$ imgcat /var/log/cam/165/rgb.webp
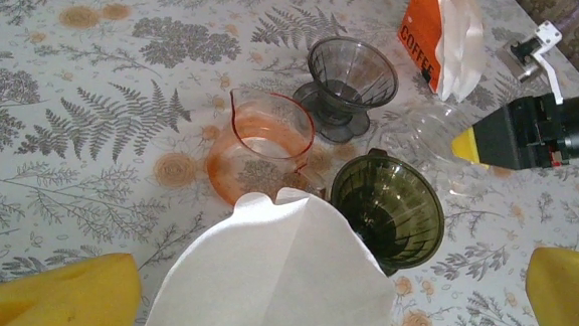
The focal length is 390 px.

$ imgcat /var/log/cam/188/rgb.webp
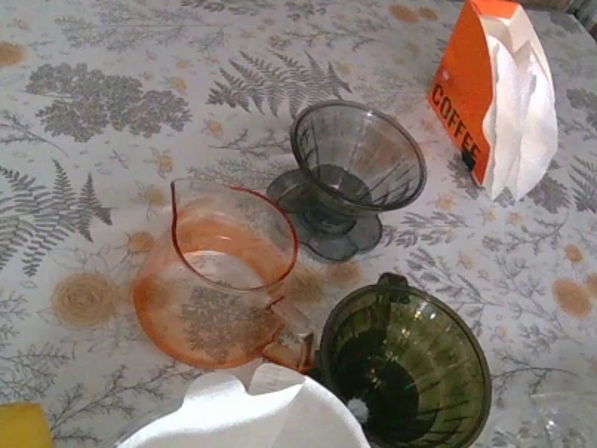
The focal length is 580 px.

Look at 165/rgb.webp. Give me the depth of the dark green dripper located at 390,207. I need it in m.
It's about 0.392 metres away.
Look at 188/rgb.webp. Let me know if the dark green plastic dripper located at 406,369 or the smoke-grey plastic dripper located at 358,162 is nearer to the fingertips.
the dark green plastic dripper
